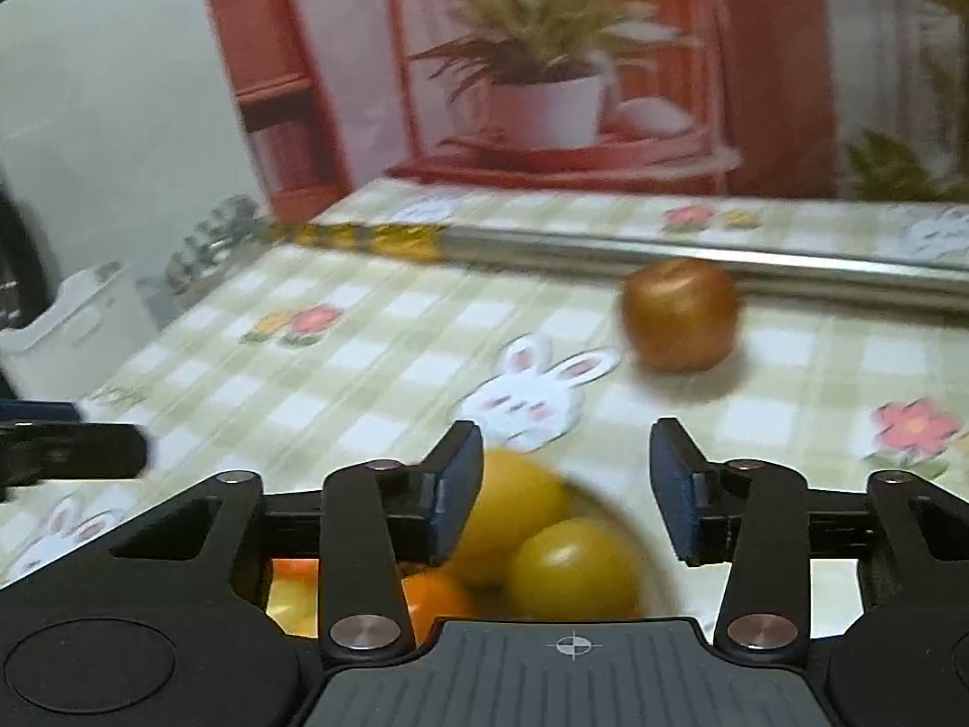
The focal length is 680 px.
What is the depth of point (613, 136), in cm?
77.4
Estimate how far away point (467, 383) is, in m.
0.39
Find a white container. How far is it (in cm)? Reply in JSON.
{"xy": [82, 323], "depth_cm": 102.1}
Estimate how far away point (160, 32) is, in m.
1.17
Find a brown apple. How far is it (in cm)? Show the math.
Pixel: (679, 314)
Edge pixels: (622, 325), (742, 306)
Size in the image = √((742 − 622)² + (325 − 306)²) = 121 px
True size ≈ 6.3 cm
Distance = focal length × true size ÷ size in the image = 680 × 6.3 ÷ 121 = 35.4 cm
